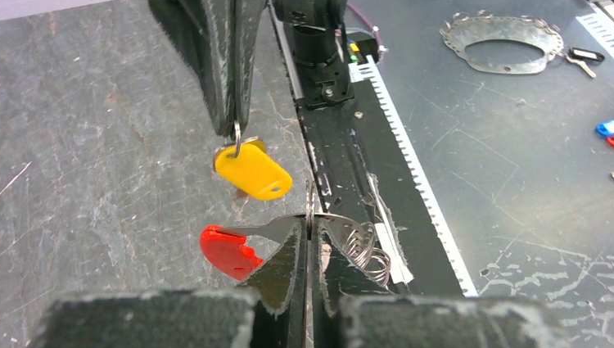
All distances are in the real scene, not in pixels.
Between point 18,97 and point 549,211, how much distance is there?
75.2 centimetres

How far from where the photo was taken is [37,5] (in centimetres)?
66.6

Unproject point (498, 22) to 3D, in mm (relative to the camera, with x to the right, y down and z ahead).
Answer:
(302, -239, 554)

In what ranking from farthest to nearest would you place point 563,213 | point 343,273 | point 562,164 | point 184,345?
point 562,164 → point 563,213 → point 343,273 → point 184,345

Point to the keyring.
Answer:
(342, 226)

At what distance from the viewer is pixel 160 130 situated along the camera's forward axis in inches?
19.51

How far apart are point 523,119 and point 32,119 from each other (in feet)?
2.265

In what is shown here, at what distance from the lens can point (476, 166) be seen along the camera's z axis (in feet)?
1.410

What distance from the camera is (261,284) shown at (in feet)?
0.273

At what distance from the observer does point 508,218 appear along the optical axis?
0.393 meters

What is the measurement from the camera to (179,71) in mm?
554

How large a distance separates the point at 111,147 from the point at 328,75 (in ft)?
1.036

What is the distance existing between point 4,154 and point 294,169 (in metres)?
0.405

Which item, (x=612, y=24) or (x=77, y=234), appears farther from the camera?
(x=612, y=24)

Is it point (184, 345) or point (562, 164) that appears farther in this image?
point (562, 164)

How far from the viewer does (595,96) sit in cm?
47.2

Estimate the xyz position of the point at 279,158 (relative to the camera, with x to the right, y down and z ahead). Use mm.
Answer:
(-35, -20, 458)

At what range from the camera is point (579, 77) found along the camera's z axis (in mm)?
491
